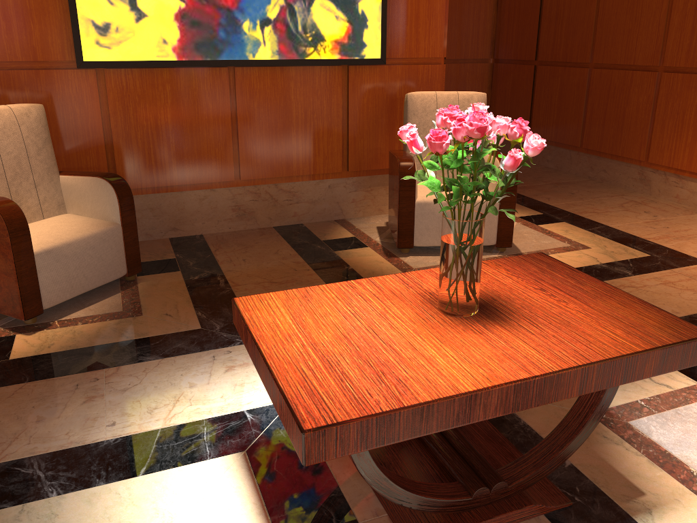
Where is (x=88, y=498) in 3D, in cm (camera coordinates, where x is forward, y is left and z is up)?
(178, 76, -77)

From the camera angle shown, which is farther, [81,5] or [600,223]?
[600,223]

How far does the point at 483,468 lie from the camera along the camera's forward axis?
5.71ft

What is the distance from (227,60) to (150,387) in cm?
226

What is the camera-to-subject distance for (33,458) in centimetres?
195

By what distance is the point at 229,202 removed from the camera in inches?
166

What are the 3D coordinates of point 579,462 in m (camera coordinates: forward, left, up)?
(1.94, -0.74, -0.72)

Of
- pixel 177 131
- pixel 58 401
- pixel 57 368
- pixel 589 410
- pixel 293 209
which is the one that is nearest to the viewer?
pixel 589 410

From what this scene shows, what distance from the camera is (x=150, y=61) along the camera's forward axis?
3673mm

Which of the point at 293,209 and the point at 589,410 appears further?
the point at 293,209

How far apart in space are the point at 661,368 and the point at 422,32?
10.9 feet

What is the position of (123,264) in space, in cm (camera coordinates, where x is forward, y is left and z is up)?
(329, 123, -15)

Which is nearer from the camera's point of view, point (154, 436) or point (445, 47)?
point (154, 436)

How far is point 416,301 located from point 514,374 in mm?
460

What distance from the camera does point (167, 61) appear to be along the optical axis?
146 inches

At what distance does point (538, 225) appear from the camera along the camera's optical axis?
4.43m

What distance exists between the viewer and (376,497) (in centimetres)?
178

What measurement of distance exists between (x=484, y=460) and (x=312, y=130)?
292 cm

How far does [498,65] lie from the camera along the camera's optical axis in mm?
7032

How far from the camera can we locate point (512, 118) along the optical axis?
690 cm

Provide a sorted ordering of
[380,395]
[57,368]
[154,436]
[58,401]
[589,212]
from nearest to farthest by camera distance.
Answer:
[380,395], [154,436], [58,401], [57,368], [589,212]

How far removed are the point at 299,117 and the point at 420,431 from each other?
10.4 ft

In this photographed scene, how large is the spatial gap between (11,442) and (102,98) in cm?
233
